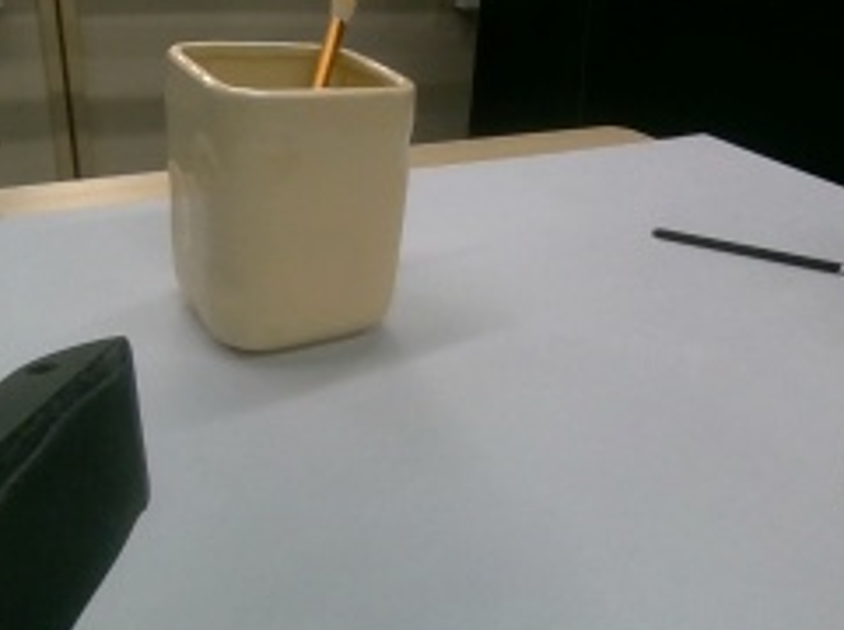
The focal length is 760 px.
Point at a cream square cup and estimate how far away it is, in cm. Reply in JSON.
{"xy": [285, 152], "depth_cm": 26.8}
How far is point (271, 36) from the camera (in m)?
1.56
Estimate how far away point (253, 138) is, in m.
0.26
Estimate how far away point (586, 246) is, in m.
0.46
